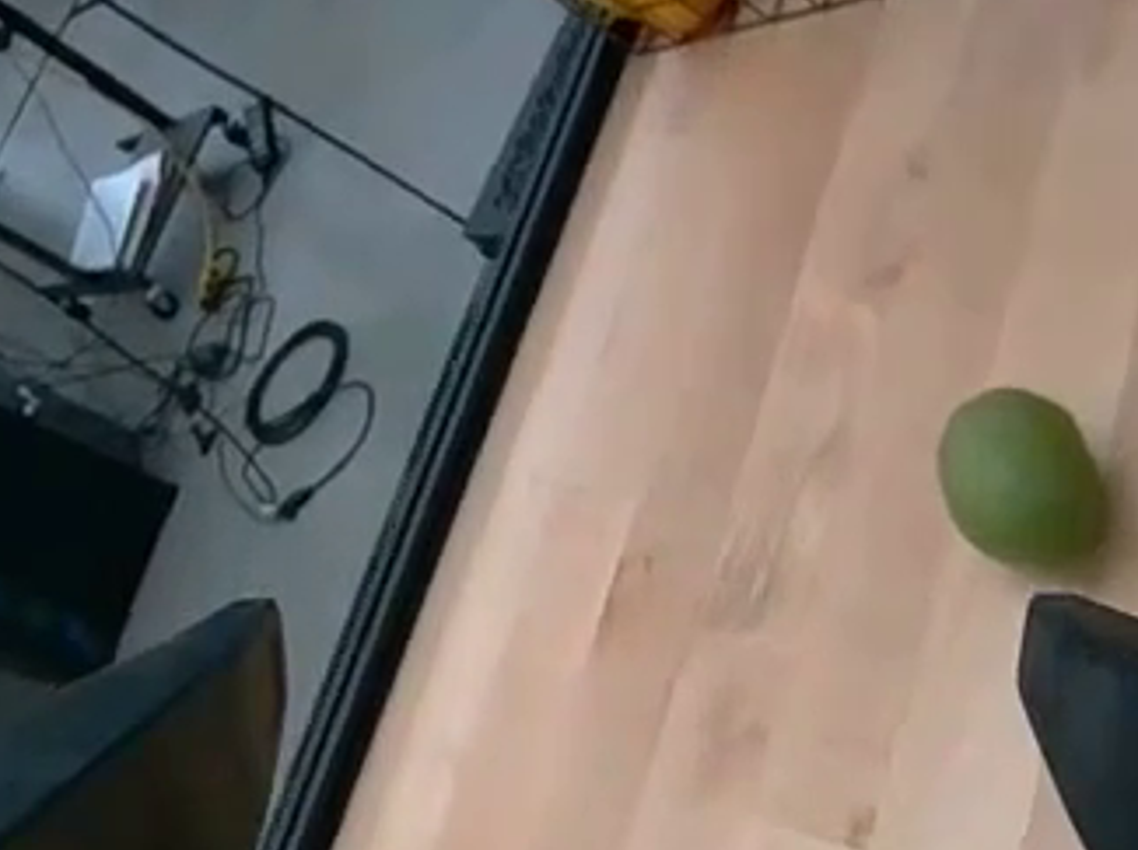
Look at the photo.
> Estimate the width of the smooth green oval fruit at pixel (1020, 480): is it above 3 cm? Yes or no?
Yes.
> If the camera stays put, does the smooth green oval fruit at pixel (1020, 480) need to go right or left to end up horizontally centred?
left
